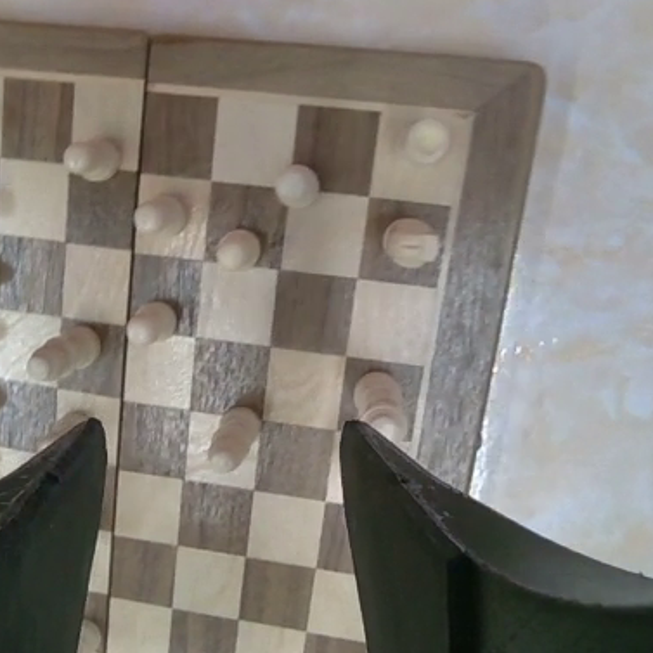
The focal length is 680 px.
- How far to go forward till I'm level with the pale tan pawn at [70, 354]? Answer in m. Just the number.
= 0.079
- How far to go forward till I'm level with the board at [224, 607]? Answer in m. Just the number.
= 0.021
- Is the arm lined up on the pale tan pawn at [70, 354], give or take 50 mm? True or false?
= False
